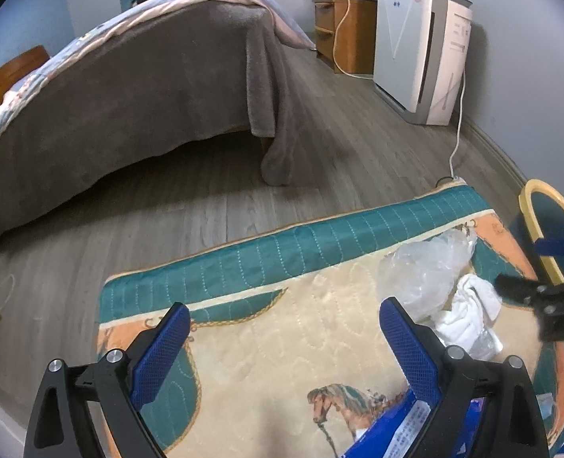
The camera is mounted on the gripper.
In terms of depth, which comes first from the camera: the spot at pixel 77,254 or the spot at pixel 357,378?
the spot at pixel 357,378
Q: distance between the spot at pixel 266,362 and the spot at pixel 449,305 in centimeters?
17.1 cm
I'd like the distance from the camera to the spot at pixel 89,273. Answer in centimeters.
51.8 cm
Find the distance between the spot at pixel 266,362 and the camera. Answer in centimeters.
17.9 cm
